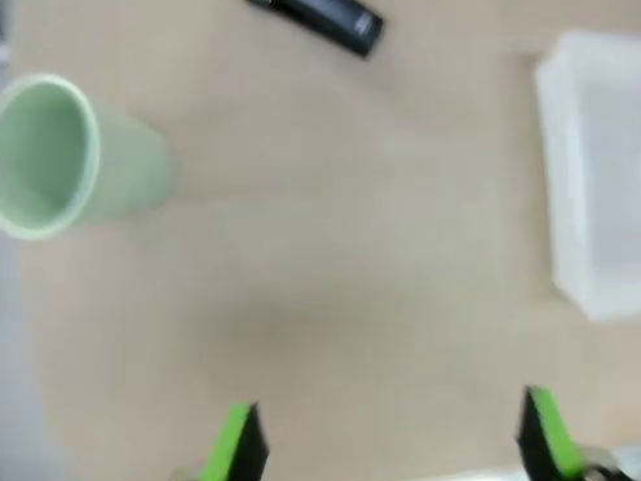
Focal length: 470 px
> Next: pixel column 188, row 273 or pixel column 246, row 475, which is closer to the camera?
pixel column 246, row 475
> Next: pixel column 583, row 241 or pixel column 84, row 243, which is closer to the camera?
pixel column 583, row 241
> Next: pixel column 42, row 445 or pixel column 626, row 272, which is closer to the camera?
pixel column 626, row 272
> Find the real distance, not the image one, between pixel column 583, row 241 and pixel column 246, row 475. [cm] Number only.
30.3
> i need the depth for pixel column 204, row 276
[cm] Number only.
39.0
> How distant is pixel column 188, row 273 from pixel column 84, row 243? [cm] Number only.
10.4
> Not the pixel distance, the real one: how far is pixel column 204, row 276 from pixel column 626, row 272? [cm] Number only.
39.1
